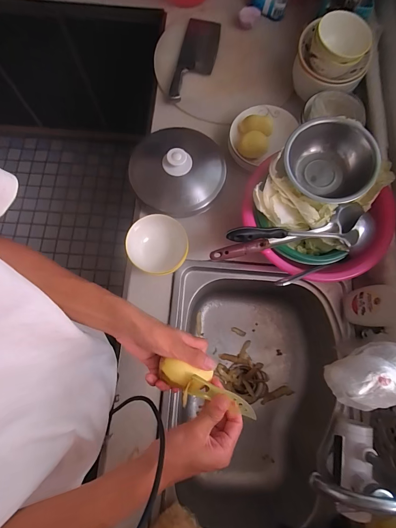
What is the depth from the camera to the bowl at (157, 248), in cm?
62.0
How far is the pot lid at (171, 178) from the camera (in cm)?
66.9
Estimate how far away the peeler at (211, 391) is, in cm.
38.8
